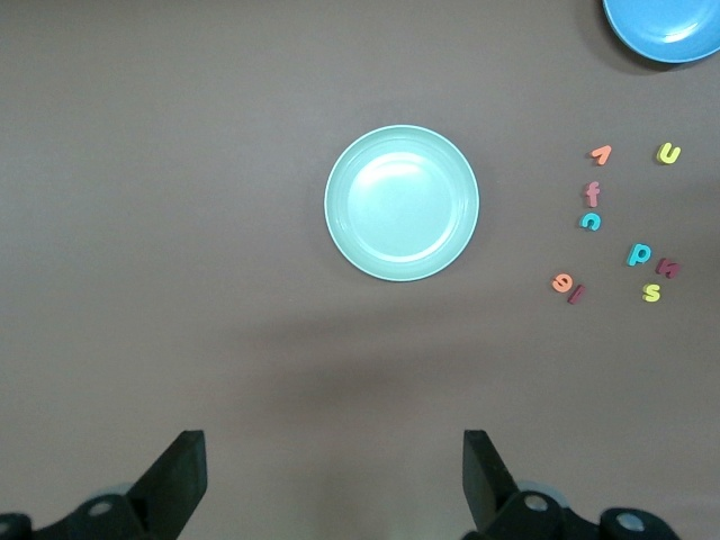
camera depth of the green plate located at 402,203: 572 mm.
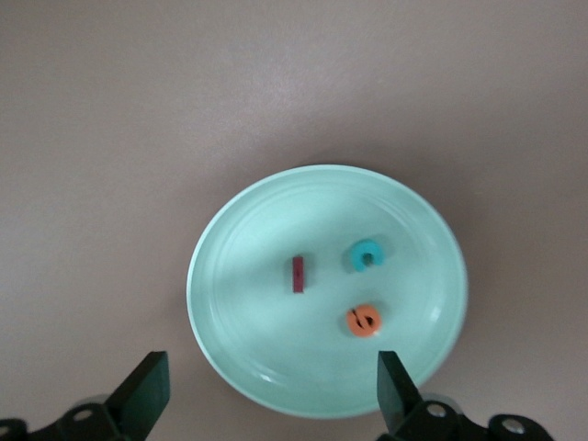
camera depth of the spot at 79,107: 242 mm.
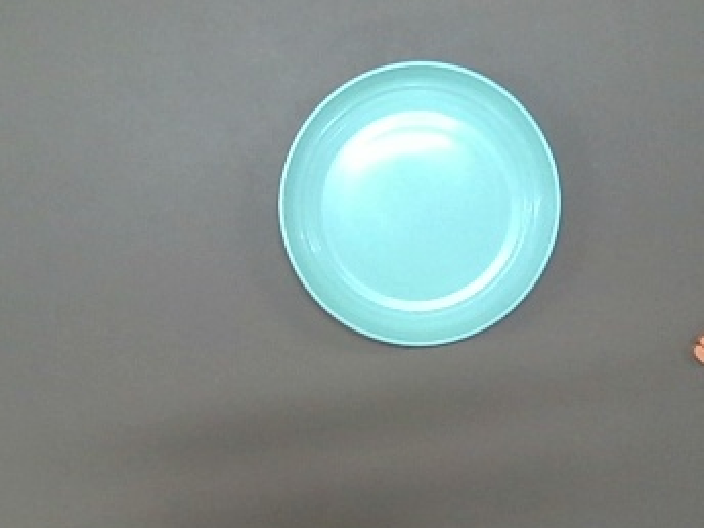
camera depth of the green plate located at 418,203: 579 mm.
